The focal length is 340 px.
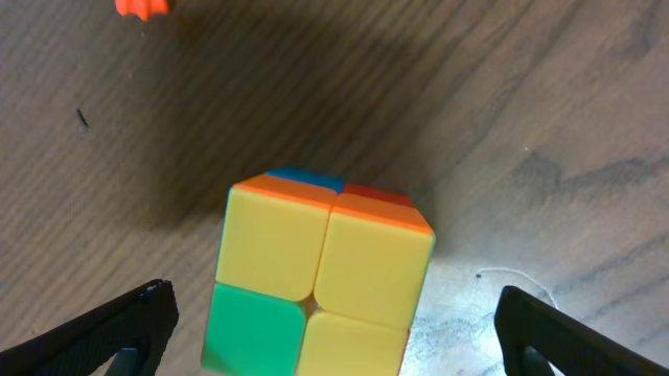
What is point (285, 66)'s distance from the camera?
123mm

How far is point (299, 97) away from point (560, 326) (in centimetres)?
10.1

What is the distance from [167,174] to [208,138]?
23 millimetres

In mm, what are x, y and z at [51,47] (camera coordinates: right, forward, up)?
(-109, 131, 54)

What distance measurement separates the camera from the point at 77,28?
0.422 ft

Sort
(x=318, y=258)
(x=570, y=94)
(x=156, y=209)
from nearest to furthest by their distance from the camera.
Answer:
(x=318, y=258)
(x=570, y=94)
(x=156, y=209)

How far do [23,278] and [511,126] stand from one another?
0.684 ft

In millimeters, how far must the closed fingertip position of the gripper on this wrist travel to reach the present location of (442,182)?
61

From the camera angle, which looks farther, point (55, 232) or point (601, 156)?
point (55, 232)

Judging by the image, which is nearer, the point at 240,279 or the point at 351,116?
the point at 240,279

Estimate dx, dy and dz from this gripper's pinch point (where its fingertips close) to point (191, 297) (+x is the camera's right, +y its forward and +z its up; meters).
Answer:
(-0.057, 0.045, -0.011)

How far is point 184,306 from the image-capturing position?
5.52 inches

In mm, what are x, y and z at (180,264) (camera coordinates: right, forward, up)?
(-62, 138, -32)

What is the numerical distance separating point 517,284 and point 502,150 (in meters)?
0.050

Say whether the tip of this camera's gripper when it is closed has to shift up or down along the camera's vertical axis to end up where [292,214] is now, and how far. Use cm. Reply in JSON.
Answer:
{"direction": "up", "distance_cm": 2.8}

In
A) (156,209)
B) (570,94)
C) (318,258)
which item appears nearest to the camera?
(318,258)

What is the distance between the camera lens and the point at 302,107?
0.408ft

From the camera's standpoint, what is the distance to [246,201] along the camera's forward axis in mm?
79

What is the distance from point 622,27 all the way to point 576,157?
0.044m

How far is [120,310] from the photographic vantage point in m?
0.073

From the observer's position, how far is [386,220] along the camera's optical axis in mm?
78

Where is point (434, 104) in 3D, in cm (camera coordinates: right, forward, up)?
(3.6, 12.0, 2.9)

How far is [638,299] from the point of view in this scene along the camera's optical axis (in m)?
0.122

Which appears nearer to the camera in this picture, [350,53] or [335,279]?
[335,279]

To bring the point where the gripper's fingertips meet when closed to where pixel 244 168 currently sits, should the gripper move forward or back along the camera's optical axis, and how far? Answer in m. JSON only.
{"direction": "forward", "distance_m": 0.035}

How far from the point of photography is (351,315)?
3.21 inches

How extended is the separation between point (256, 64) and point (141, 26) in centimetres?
4.6
